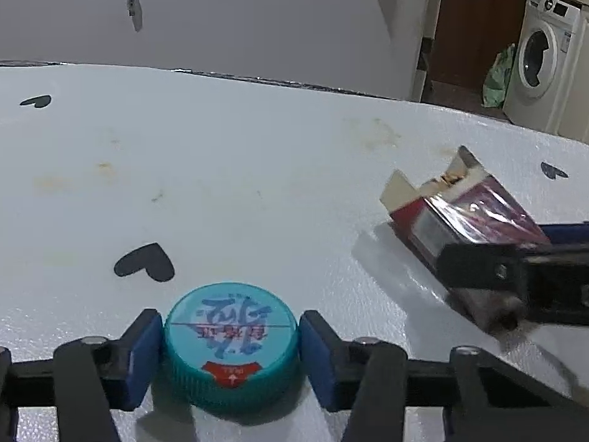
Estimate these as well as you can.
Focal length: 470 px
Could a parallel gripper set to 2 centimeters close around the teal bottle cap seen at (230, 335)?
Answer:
No
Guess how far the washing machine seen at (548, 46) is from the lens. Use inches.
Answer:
76.7 inches
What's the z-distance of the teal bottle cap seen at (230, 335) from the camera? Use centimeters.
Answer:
14.4 centimeters
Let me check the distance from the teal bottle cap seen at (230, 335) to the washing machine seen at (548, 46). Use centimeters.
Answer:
265.4 centimeters
